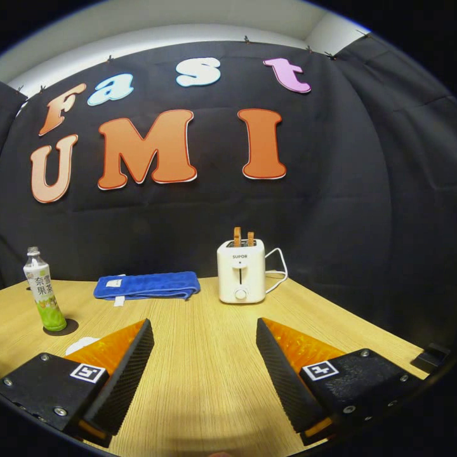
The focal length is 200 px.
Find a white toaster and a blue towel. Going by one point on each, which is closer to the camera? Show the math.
White toaster: pixel (240, 261), depth ≈ 47.1 cm
Blue towel: pixel (164, 284), depth ≈ 63.1 cm
Compare the depths: 47.1 < 63.1
Closer: white toaster
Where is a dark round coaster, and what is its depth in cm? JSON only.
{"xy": [71, 325], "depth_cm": 35.3}
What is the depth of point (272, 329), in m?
0.12
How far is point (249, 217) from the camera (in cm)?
70.4
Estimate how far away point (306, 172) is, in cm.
66.4
